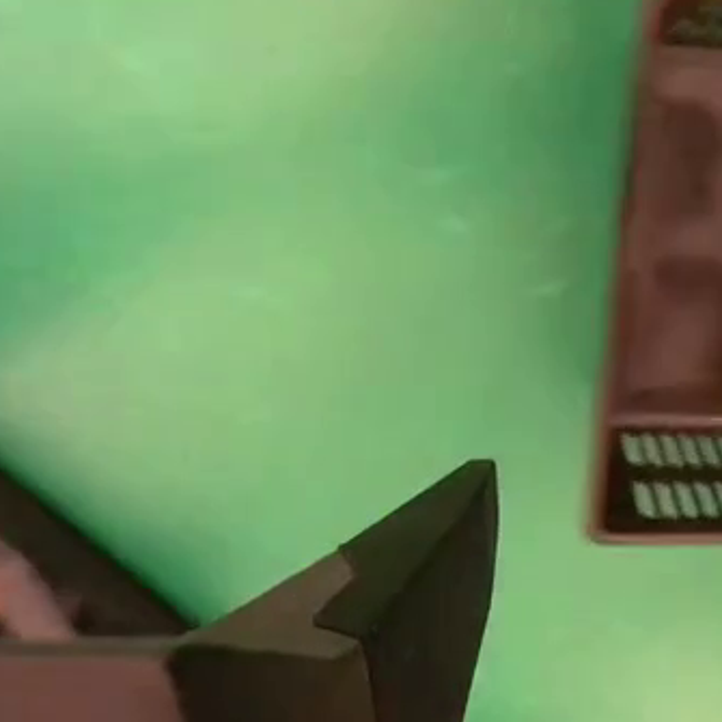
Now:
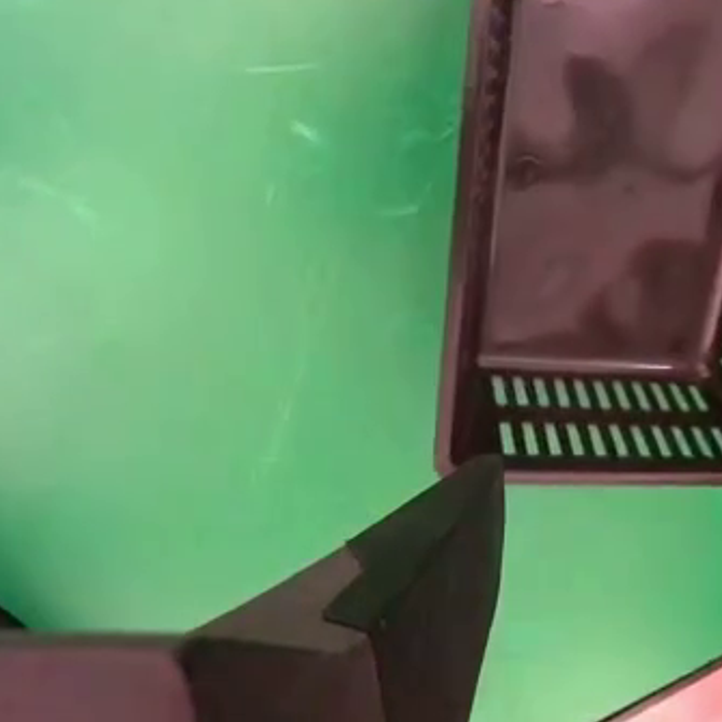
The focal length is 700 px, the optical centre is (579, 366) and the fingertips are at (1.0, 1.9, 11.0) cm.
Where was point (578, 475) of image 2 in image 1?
[707, 535]
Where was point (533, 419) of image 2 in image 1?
[663, 477]
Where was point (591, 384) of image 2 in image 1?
[717, 441]
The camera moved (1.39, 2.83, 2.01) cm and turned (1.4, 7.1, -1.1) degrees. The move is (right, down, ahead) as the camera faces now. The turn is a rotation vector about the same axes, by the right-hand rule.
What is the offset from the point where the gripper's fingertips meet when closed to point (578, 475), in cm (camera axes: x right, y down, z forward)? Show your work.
Match in image 1: (707, 535)
Lens distortion: small
With the camera's turn undone = (707, 535) rotated by (-1.4, -7.1, 1.1) degrees = (616, 552)
Disparity in y = 552 − 475 = 77 px
Pixels from centre = 552 − 366 = 186 px
Depth = (focal length × move down − pixels from centre × move ahead) / disparity = (700 × 2.83 − 186 × 2.01) / 77 = (1981 − 373.86) / 77 = 1607.14 / 77 = 20.9 cm
Right of the camera = (x − centre x) × depth / focal length = (578 − 579) × 20.9 / 700 = 0.0 cm
Down from the camera = (y − centre y) × depth / focal length = (475 − 366) × 20.9 / 700 = 3.3 cm
Offset = (right, down, depth) − fingertips = (0.0, 3.3, 20.9) − (1.0, 1.9, 11.0) = (-1.0, 1.4, 9.9) cm
Between the fingers? no
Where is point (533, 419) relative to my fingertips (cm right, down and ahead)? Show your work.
Match in image 1: (663, 477)
Lens distortion: small
With the camera's turn undone = (663, 477) rotated by (-1.4, -7.1, 1.1) degrees = (574, 495)
Disparity in y = 495 − 419 = 76 px
Pixels from centre = 495 − 366 = 129 px
Depth = (focal length × move down − pixels from centre × move ahead) / disparity = (700 × 2.83 − 129 × 2.01) / 76 = (1981 − 259.29) / 76 = 1721.71 / 76 = 22.7 cm
Right of the camera = (x − centre x) × depth / focal length = (533 − 579) × 22.7 / 700 = -1.5 cm
Down from the camera = (y − centre y) × depth / focal length = (419 − 366) × 22.7 / 700 = 1.7 cm
Offset = (right, down, depth) − fingertips = (-1.5, 1.7, 22.7) − (1.0, 1.9, 11.0) = (-2.5, -0.2, 11.7) cm
Between the fingers? no
